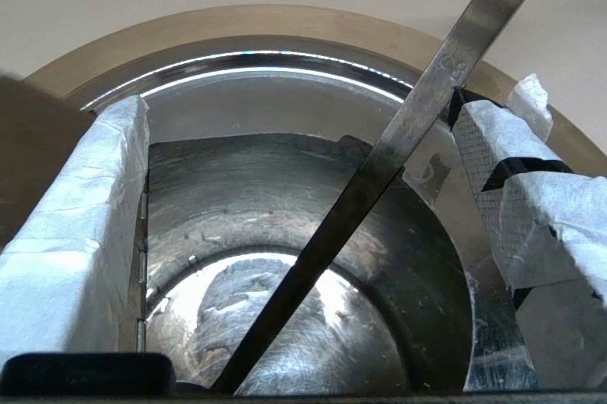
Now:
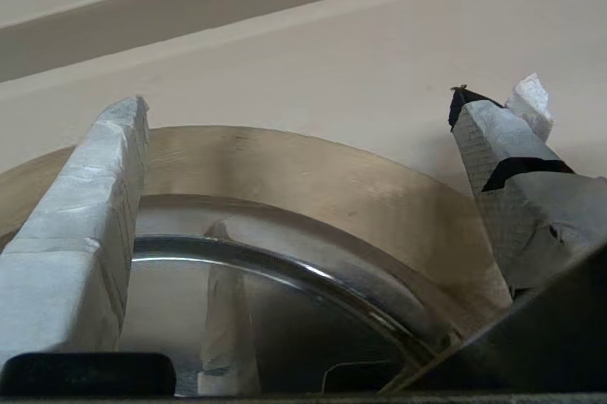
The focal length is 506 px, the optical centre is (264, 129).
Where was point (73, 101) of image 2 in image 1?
out of view
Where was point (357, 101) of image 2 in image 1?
[449, 9]
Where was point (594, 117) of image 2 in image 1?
[587, 39]
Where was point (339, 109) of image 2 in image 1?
[438, 12]
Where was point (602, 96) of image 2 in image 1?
[592, 30]
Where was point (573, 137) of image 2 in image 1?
[576, 46]
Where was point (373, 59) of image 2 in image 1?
out of view
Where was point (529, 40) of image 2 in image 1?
out of view
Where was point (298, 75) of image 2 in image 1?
out of view
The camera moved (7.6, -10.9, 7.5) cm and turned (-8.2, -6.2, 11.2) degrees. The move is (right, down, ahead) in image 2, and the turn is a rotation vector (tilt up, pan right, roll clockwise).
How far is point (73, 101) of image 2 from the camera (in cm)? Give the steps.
Same point in image 1: out of view, so can't triangulate
Depth ≈ 17.9 cm
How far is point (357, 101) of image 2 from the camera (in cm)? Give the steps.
Same point in image 1: (449, 9)
Lens distortion: small
Corrected for the turn = (449, 9) rotated by (8.2, 6.2, -11.2) degrees = (488, -122)
Disparity in y = -122 - 101 = -223 px
Pixels from centre = -122 - 129 = -251 px
Depth = (focal length × move down - pixels from centre × move ahead) / disparity = (506 × (-10.9) - (-251) × 7.5) / (-223) = (-5515.4 - (-1882.5)) / (-223) = -3632.9 / (-223) = 16.3 cm
